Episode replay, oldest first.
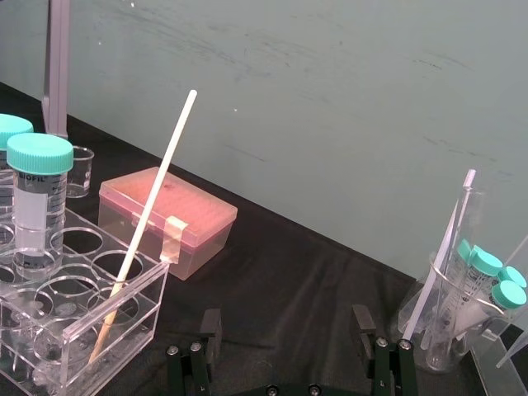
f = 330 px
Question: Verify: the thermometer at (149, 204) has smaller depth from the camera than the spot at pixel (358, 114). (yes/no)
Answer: Yes.

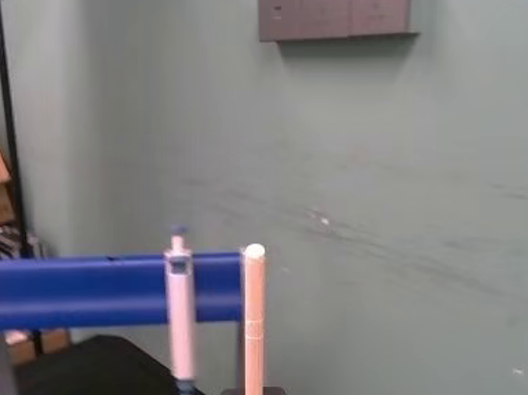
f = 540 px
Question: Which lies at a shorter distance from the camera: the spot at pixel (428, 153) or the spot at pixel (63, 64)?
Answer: spot at pixel (428, 153)

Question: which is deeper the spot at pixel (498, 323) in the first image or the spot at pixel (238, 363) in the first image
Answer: spot at pixel (498, 323) in the first image

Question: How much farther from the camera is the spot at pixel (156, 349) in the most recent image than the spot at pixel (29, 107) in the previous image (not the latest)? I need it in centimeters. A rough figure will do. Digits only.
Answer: 83

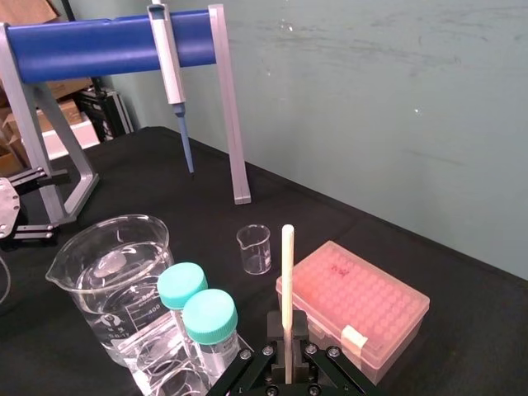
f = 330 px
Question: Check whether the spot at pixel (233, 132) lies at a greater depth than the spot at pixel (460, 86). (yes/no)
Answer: No.

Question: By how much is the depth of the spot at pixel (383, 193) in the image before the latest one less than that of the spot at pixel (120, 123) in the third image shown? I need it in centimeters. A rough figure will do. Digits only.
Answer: 81

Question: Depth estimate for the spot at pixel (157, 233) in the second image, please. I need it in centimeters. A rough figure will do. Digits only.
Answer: 127

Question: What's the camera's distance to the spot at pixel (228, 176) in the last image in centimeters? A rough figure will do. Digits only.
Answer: 61

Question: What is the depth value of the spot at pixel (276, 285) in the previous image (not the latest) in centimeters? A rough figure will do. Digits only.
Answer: 102

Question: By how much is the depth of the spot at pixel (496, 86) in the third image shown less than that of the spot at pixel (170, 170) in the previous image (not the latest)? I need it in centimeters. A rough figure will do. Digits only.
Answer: 67

